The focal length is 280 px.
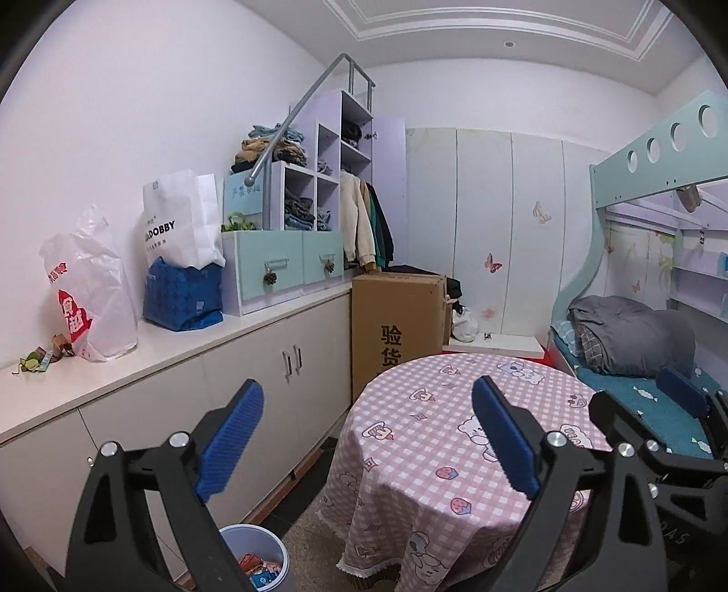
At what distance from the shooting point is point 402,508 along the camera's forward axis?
32.3cm

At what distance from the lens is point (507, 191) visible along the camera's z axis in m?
1.637

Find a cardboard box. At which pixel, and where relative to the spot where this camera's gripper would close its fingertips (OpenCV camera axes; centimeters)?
(395, 318), offset (14.2, 3.3, 123.2)

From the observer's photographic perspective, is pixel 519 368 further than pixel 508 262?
No

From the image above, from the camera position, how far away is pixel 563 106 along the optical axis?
4.214 feet

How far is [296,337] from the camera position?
3.440 feet

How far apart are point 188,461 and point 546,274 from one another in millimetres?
2073

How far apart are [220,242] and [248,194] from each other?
0.377m

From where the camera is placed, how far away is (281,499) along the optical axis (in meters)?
0.948

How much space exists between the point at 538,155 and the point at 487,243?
780 mm

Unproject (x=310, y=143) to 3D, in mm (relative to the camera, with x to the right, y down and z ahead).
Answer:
(-277, -801, 1207)

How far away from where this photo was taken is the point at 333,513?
571mm

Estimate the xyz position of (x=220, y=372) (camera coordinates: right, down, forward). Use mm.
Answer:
(-410, 190, 702)

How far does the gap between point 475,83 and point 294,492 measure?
277.6cm

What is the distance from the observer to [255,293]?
37.75 inches

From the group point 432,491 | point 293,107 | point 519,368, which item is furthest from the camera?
point 293,107

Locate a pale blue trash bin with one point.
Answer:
(279, 545)

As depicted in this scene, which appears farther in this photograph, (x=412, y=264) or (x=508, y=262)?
(x=412, y=264)

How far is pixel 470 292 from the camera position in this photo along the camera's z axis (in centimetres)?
188.3
